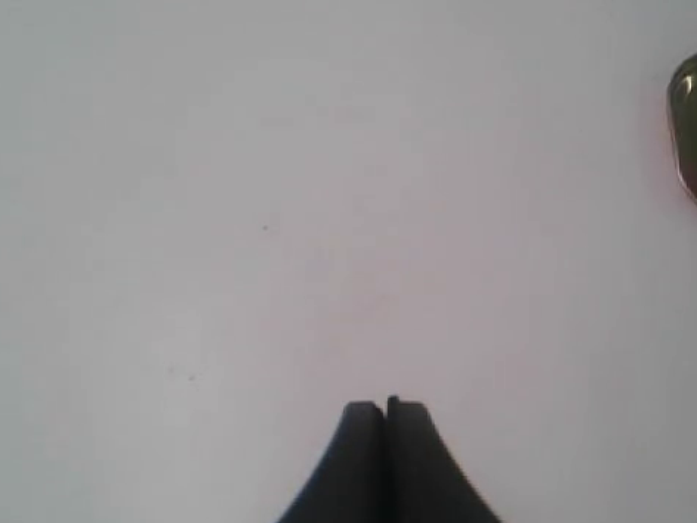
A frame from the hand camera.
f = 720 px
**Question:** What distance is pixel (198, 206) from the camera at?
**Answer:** 35 cm

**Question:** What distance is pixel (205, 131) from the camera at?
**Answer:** 36 cm

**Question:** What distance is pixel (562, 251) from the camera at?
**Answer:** 33 cm

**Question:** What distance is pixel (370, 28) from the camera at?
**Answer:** 37 cm

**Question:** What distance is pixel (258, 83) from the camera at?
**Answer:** 37 cm

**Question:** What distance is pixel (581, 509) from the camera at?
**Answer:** 30 cm

